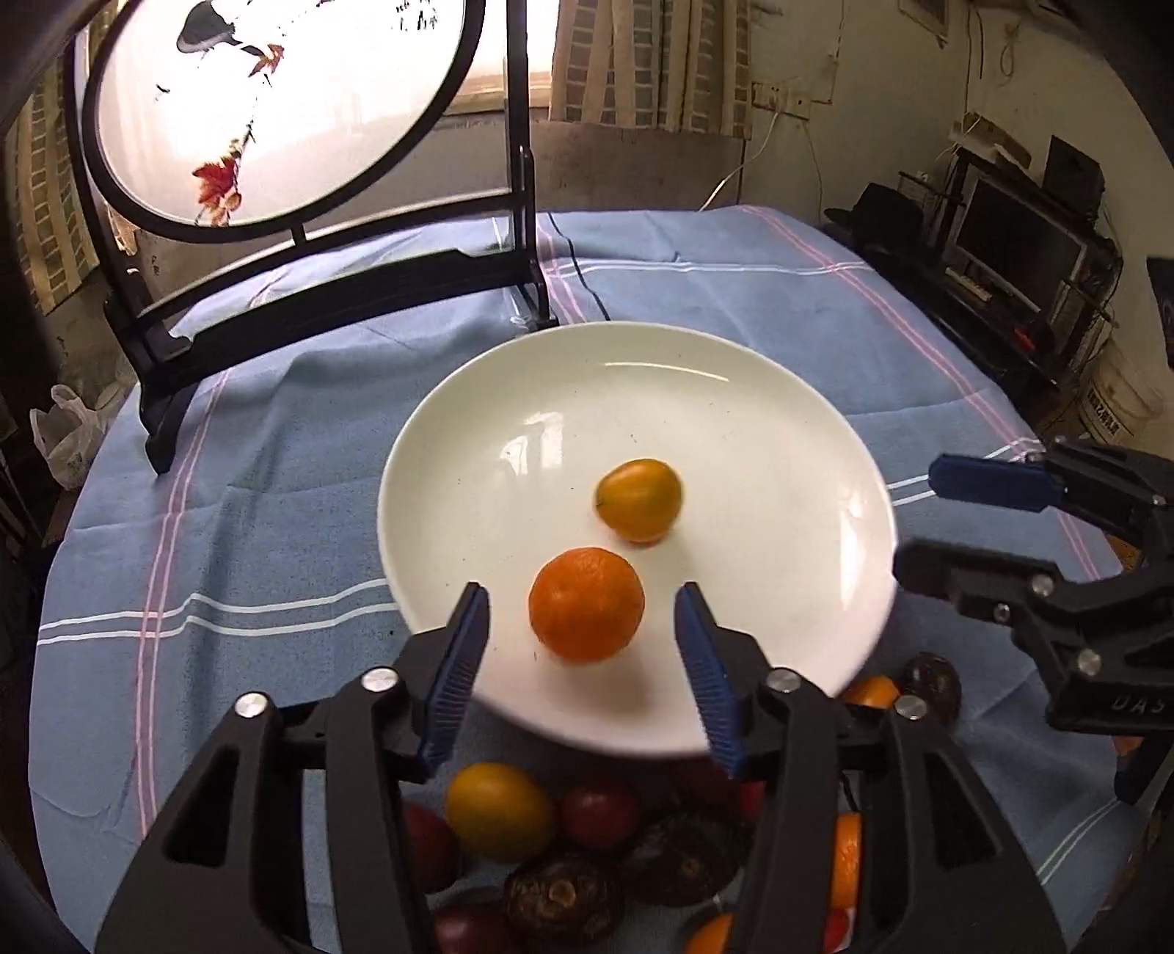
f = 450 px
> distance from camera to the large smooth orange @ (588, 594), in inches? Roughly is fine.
6 in.
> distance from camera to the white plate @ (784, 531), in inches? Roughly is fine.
9 in.
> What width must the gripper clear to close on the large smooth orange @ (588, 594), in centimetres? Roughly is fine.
4 cm.
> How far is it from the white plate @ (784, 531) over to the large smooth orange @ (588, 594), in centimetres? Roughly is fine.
12 cm.
